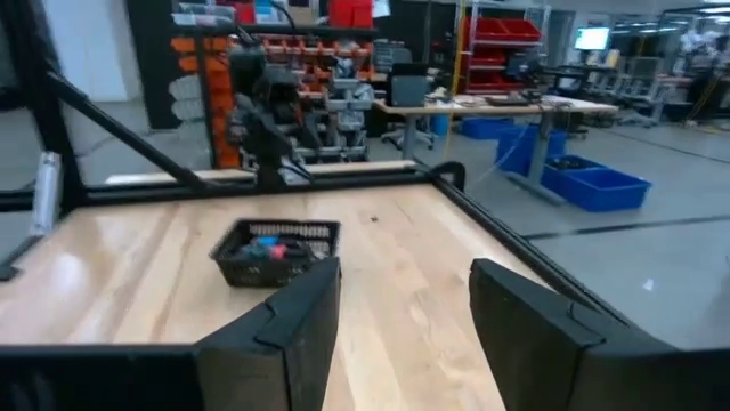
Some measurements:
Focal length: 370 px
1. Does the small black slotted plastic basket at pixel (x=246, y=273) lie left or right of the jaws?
left
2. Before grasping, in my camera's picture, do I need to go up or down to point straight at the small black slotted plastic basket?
down
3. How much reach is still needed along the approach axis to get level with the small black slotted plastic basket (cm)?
31.1
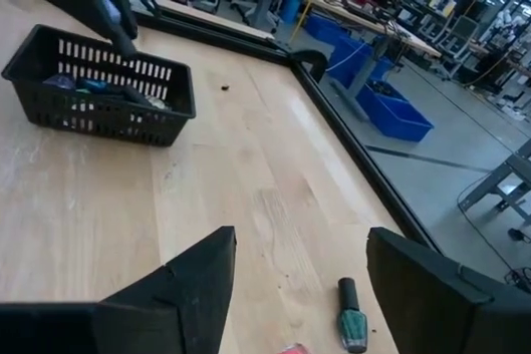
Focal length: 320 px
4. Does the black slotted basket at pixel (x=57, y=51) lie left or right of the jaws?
left
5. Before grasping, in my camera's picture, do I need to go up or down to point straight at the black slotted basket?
up
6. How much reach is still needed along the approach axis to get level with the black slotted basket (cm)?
26.0
